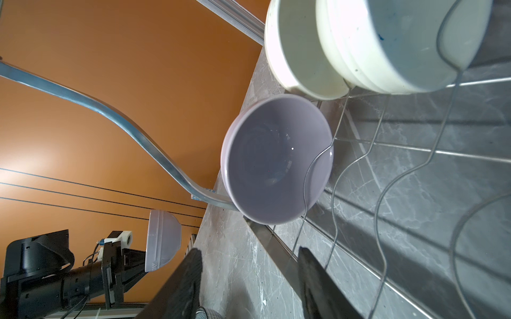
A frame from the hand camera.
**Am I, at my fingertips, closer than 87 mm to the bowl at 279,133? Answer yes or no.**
no

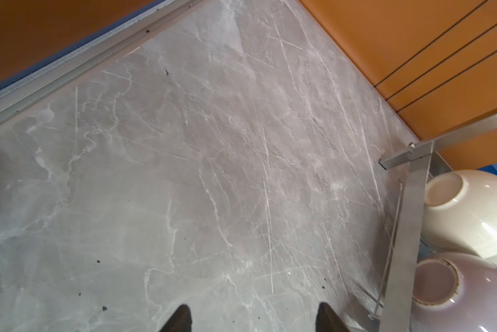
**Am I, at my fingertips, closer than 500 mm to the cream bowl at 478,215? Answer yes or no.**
yes

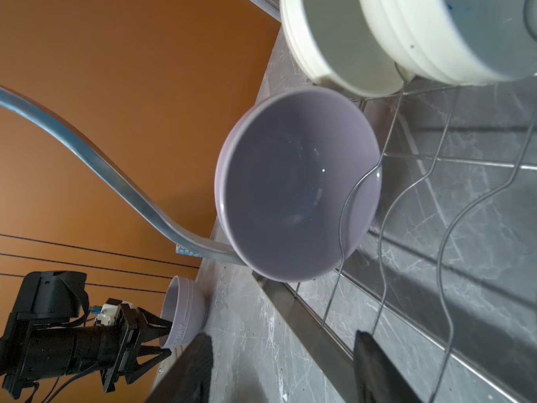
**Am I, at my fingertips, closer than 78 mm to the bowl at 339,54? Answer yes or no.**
no

